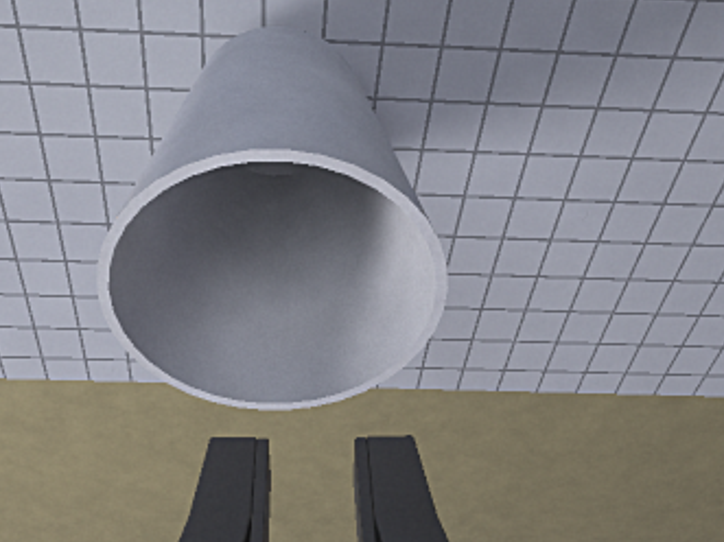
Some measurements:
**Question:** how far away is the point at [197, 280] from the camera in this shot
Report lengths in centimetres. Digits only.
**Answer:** 22.4

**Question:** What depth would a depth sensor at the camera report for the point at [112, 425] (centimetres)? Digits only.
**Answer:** 144.8

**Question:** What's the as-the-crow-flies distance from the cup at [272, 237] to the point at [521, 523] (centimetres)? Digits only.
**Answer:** 174.7

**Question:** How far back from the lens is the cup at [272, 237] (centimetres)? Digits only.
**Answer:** 25.5

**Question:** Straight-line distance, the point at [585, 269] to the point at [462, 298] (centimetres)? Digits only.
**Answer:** 5.7

